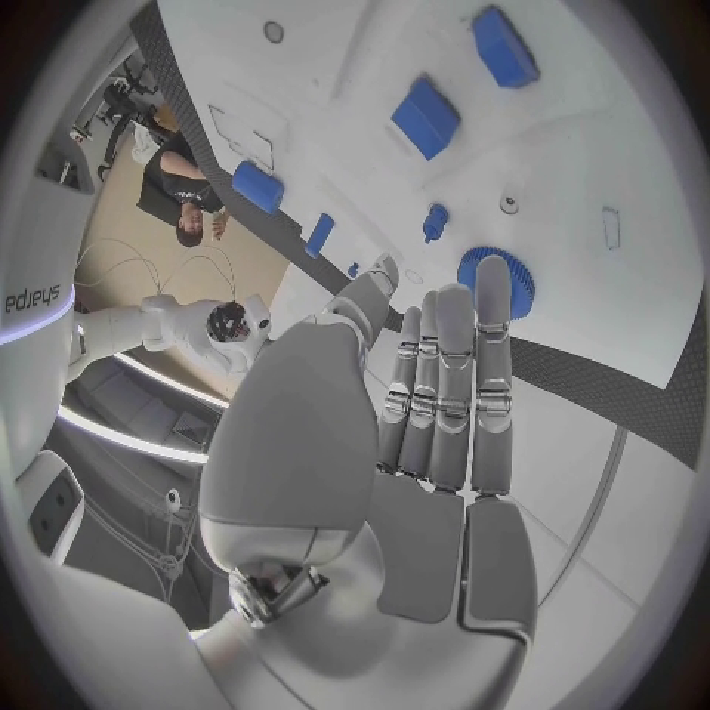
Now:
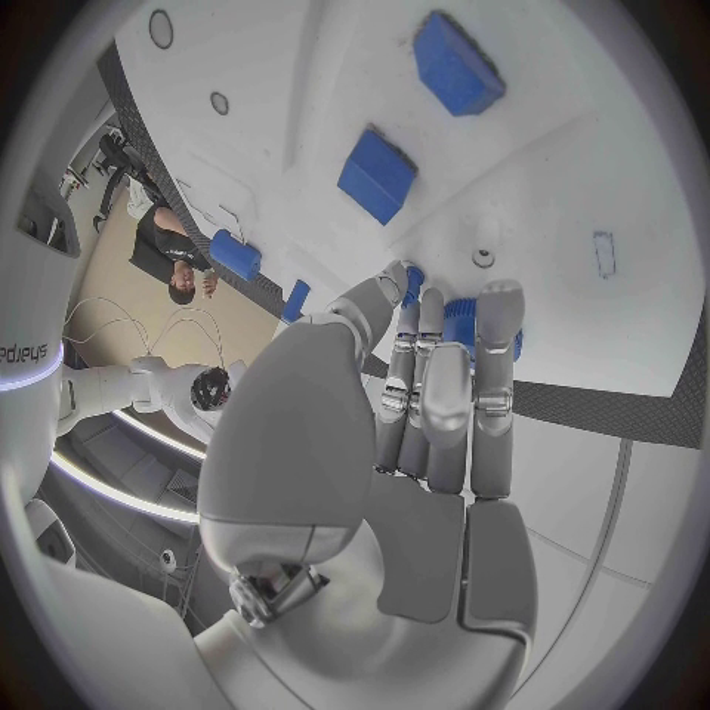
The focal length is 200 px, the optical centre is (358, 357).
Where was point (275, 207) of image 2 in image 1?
[311, 138]
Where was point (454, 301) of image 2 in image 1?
[477, 248]
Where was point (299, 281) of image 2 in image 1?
[324, 215]
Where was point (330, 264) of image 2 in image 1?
[360, 198]
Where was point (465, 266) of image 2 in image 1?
[491, 212]
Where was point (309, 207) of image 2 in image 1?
[349, 140]
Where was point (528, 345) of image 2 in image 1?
[539, 301]
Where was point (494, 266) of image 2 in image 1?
[517, 215]
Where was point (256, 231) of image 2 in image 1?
[284, 163]
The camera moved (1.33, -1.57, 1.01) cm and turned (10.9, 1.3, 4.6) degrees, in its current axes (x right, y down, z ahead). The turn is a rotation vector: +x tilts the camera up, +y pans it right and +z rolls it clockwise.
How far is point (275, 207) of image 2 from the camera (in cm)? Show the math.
Match in image 1: (311, 138)
Lens distortion: too large to triangulate
Depth by eye ≈ 12.3 cm
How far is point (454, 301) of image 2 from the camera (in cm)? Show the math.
Match in image 1: (477, 248)
Lens distortion: too large to triangulate
Depth by eye ≈ 12.3 cm
